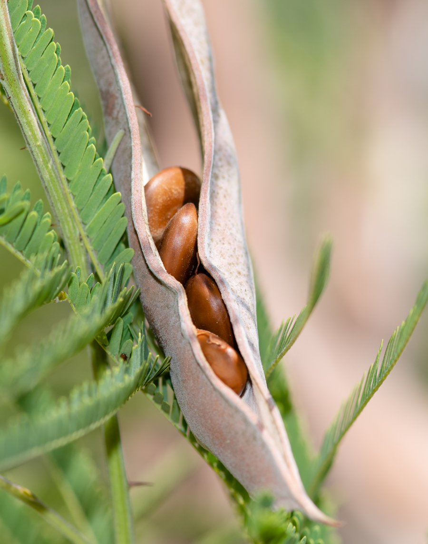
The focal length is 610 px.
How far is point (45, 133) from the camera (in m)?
0.053
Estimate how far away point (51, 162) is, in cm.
5.3
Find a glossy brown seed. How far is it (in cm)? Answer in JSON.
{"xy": [169, 197], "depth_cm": 5.9}
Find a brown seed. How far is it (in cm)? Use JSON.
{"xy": [180, 243], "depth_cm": 5.3}
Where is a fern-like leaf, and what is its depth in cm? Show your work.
Position in the image: (298, 324)
Edges: (266, 377), (332, 241)
Apparent size = sqrt((332 - 266)^2 + (377 - 241)^2) = 151 px
Real size ≈ 1.3 cm
Depth = focal length * real size / apparent size = 610 * 1.3 / 151 = 5.3 cm
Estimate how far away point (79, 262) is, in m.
0.055
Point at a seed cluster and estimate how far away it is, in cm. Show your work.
Position in the image: (185, 268)
Edges: (159, 172), (237, 394)
Apparent size = sqrt((237 - 159)^2 + (394 - 172)^2) = 235 px
Real size ≈ 2.1 cm
Depth = focal length * real size / apparent size = 610 * 2.1 / 235 = 5.5 cm
